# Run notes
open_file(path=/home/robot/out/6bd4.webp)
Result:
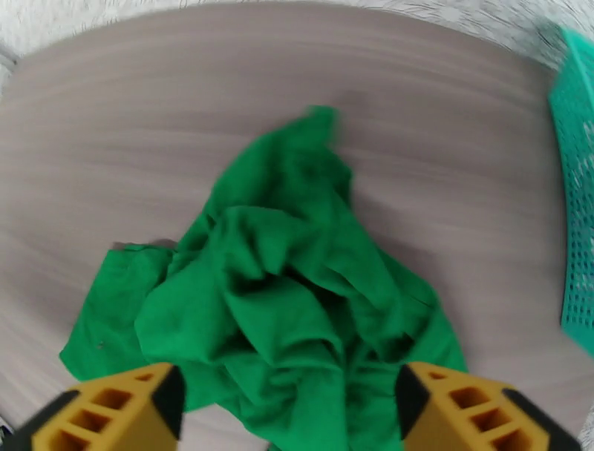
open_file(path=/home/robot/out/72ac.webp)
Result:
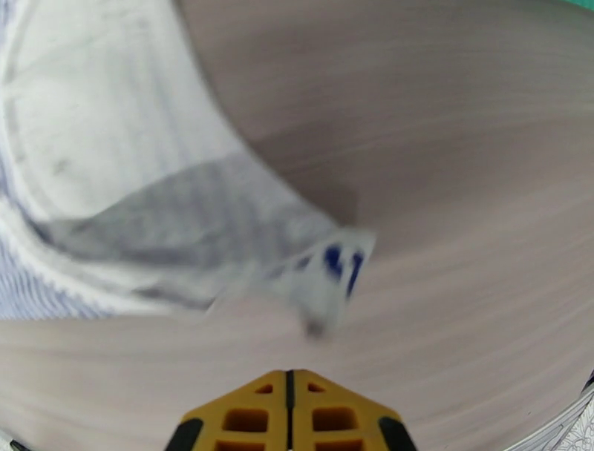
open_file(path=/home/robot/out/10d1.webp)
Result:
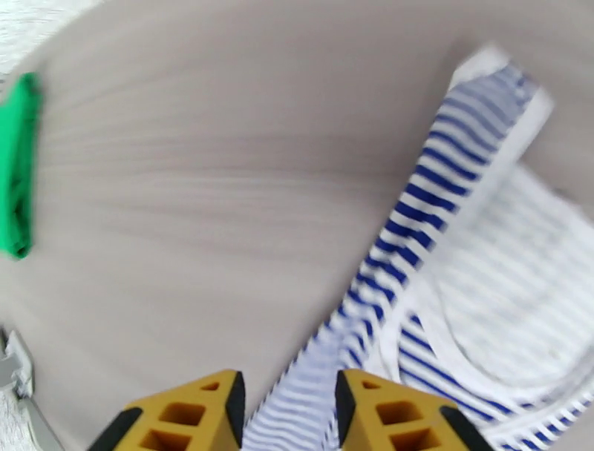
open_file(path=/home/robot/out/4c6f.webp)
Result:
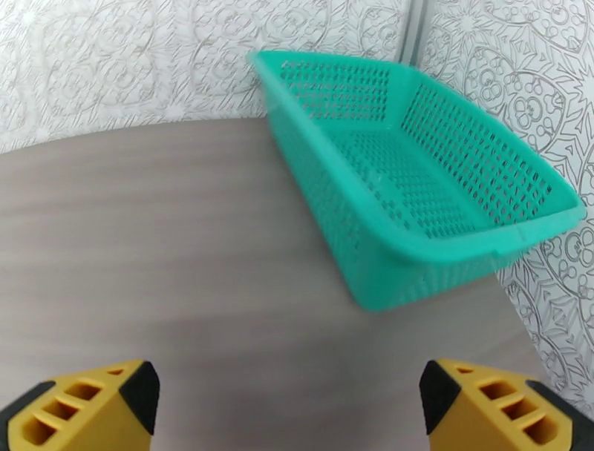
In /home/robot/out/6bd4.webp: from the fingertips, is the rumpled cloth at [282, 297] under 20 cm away Yes.
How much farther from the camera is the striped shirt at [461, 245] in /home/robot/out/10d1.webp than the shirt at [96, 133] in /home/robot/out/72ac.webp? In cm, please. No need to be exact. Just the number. 4
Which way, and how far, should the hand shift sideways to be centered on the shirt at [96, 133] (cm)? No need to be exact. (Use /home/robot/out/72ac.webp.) 8 to the left
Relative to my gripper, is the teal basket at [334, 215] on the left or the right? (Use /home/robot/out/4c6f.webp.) right
